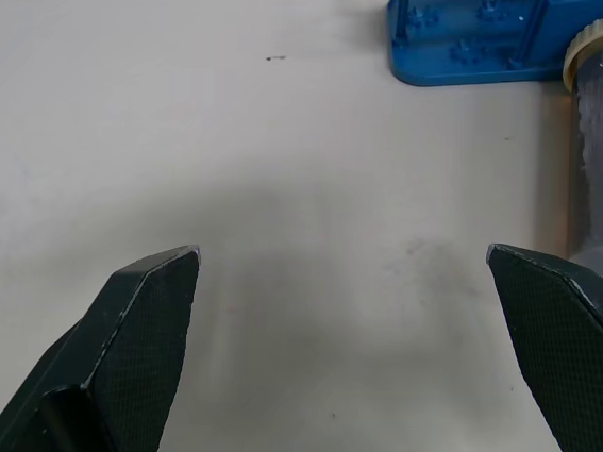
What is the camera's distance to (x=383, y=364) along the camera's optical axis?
116 mm

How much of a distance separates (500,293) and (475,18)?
127 millimetres

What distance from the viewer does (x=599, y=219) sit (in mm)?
120

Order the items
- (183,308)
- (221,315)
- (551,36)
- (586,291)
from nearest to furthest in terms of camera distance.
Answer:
(586,291), (183,308), (221,315), (551,36)

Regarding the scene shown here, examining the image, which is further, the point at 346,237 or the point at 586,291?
the point at 346,237

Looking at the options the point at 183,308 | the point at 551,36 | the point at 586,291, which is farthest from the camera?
the point at 551,36

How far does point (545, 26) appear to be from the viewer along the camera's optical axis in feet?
0.525

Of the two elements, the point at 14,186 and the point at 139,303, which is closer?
the point at 139,303

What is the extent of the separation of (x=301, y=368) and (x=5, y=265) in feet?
0.372

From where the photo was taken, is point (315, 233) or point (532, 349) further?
point (315, 233)

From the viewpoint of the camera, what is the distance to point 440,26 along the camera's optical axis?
0.176 metres

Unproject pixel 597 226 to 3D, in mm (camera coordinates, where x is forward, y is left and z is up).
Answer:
(120, -85, 0)

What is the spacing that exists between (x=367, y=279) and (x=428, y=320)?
0.022m

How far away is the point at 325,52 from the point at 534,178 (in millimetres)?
109

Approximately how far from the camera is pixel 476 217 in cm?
13.8

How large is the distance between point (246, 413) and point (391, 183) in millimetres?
89

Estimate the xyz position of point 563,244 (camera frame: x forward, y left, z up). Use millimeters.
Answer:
(132, -83, -6)

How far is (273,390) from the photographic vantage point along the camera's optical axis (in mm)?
114

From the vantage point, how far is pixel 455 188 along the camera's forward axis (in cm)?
14.6

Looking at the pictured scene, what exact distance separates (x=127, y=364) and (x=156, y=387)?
0.038ft

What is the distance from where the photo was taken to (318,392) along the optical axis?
113 millimetres

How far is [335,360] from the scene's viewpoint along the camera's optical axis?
0.118 meters

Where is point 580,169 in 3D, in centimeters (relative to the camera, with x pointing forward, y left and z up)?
(13.4, -9.0, 1.8)
